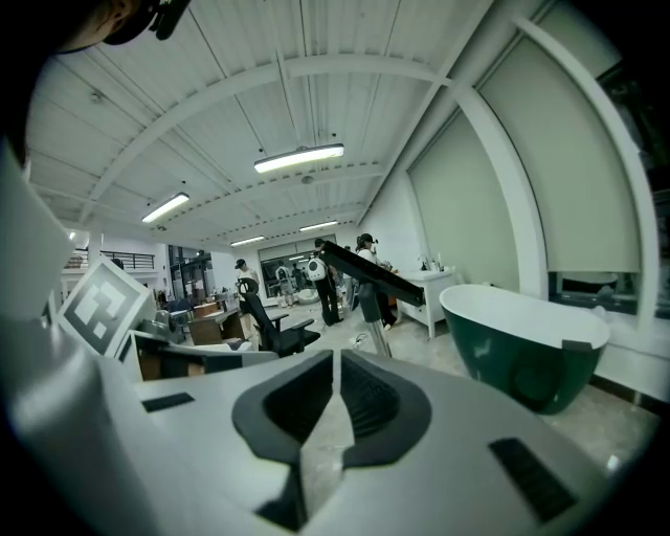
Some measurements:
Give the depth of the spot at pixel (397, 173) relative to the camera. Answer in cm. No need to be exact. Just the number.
259

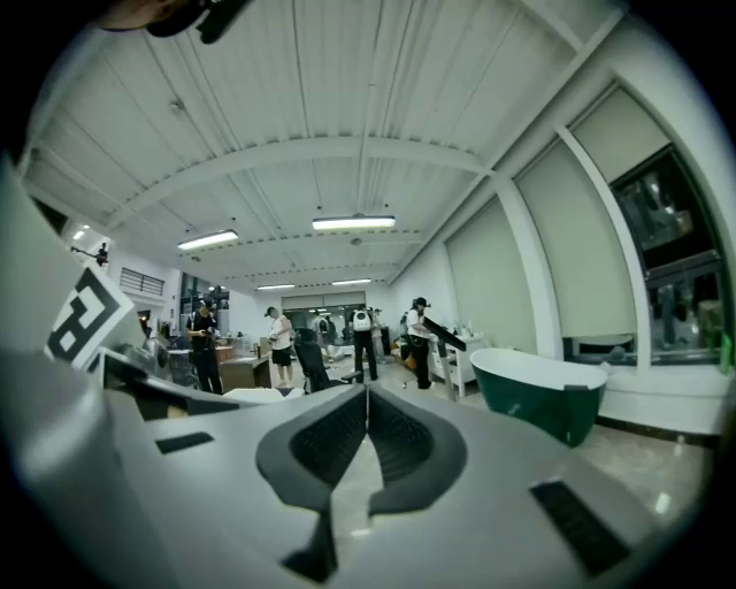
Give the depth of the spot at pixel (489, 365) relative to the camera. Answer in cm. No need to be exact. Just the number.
151

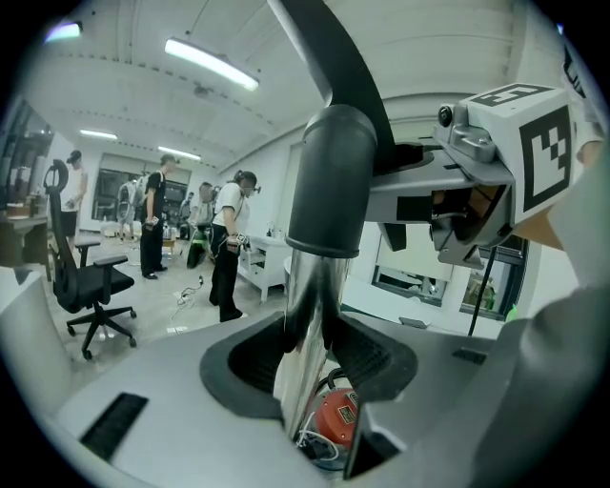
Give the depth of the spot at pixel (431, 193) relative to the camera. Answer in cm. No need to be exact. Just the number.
7

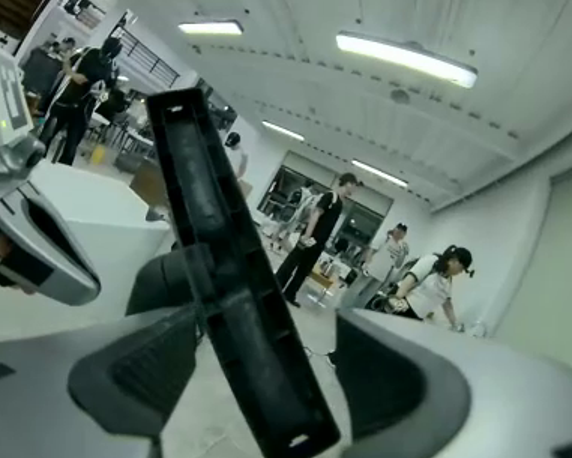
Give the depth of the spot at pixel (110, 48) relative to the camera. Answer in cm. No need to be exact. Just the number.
121

